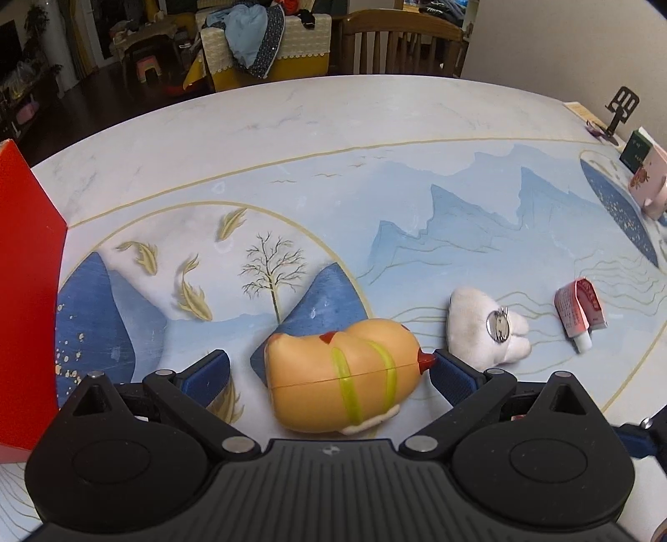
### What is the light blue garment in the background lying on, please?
The light blue garment is on a piece of furniture with a yellow and cream cover.

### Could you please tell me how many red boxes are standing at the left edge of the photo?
One

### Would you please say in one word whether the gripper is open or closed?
Open

### Could you estimate how far the orange plush toy near (342, 375) is from the camera in metres? Reply in plain English.
Looks like 0.115 m.

### Tell me the distance from the viewpoint to the spot at (268, 287). [metres] Reply in plain English.
0.190 m, roughly.

### camera to the spot at (439, 108) distance pls
[metres] Reply in plain English.
Looks like 0.335 m.

